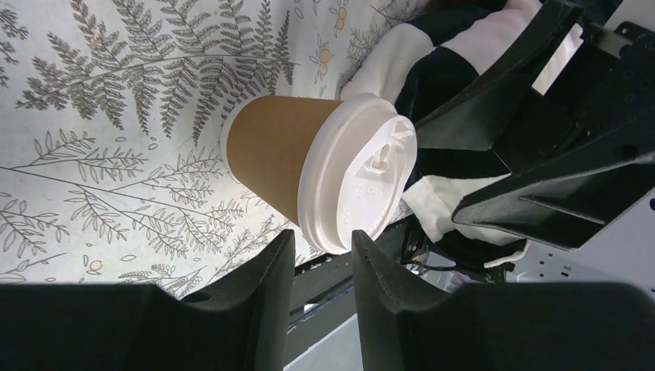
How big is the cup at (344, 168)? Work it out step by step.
Real size: about 11.0 cm
Endpoints: (263, 97), (393, 211)
Size in pixels = sqrt((393 - 263)^2 + (211 - 97)^2) = 173 px
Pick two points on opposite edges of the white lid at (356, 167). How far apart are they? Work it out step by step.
Real size: about 8.2 cm
Endpoints: (322, 250), (385, 101)
Size in pixels = sqrt((385 - 322)^2 + (250 - 101)^2) = 162 px
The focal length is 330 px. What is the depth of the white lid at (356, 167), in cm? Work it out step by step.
Distance from the camera = focal length * real size / size in pixels = 330 * 8.2 / 162 = 16.7 cm
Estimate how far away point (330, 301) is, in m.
0.403
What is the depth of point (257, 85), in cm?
22.6
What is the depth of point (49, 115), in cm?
14.6
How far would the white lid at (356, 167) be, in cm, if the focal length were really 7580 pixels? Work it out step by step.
Distance from the camera = focal length * real size / size in pixels = 7580 * 8.2 / 162 = 383.7 cm
